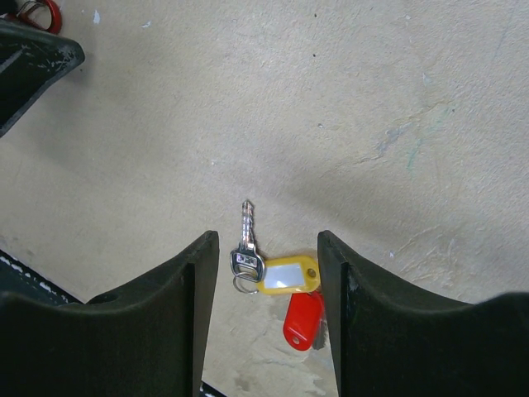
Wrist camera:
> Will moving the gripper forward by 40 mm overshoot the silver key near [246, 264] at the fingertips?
yes
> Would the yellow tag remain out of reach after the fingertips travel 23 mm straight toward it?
yes
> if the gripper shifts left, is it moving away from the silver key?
no
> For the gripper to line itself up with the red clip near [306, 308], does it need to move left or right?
right
